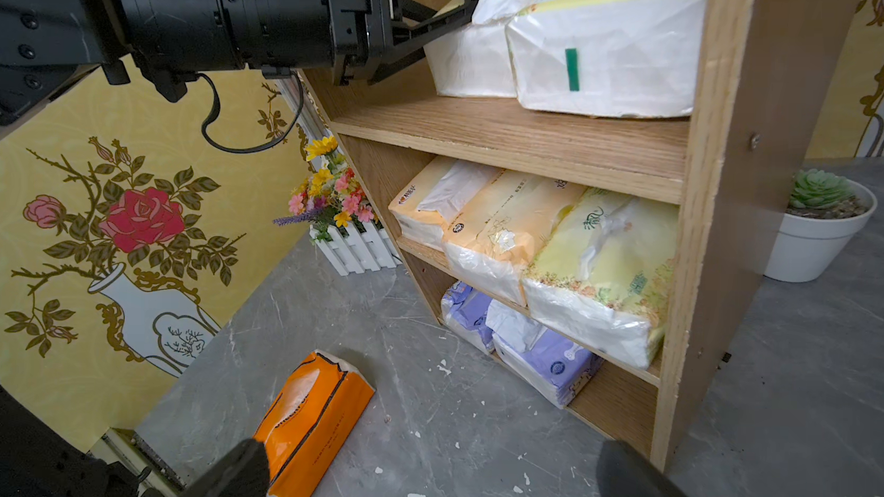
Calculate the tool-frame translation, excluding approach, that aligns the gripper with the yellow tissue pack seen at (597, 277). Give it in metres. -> Move the gripper 0.112 m to the right and 0.032 m down.
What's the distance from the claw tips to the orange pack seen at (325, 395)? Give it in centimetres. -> roughly 38.3 cm
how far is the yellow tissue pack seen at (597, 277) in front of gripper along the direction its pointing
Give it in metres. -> Roughly 0.146 m.
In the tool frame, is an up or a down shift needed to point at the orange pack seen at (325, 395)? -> For pointing at the orange pack seen at (325, 395), the required vertical shift in gripper coordinates is down.
